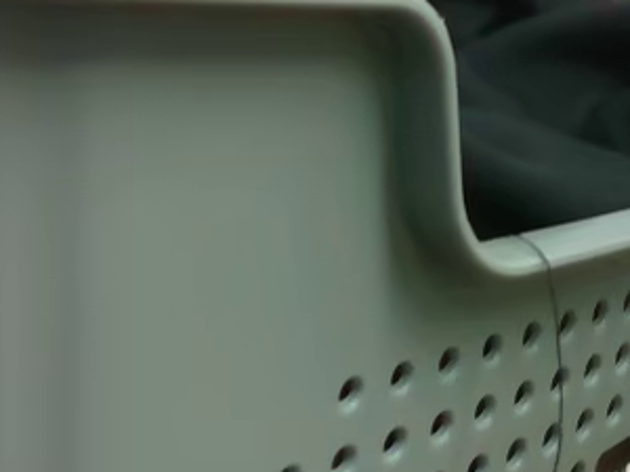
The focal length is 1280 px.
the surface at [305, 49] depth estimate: 14.6 cm
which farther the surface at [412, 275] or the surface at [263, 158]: The surface at [412, 275]
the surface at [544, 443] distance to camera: 21.5 cm
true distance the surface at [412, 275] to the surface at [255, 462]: 3.3 cm
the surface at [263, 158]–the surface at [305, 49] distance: 1.3 cm
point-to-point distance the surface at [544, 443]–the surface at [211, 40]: 10.8 cm
